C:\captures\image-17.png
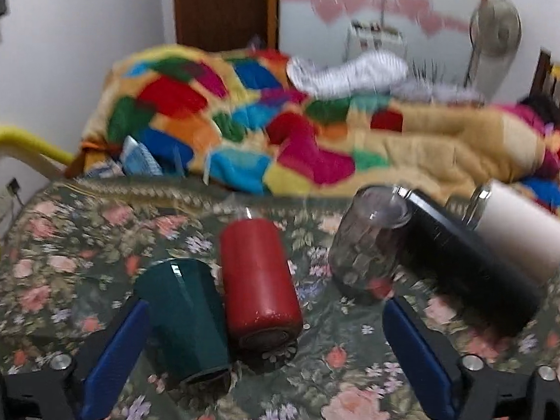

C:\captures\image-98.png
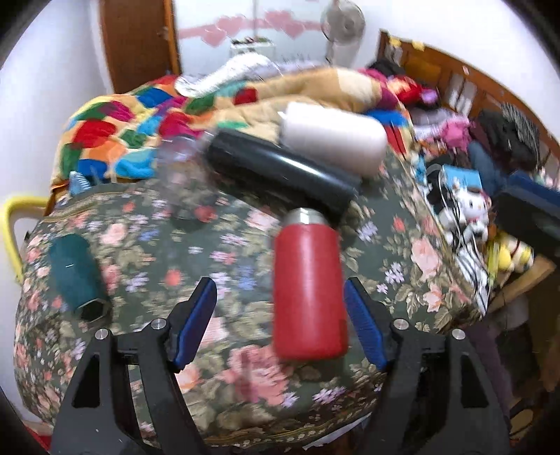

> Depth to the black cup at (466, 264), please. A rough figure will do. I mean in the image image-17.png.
24cm
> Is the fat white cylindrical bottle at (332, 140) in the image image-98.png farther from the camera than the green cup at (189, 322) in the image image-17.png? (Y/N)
Y
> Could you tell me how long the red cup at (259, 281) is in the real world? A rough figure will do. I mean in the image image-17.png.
12cm
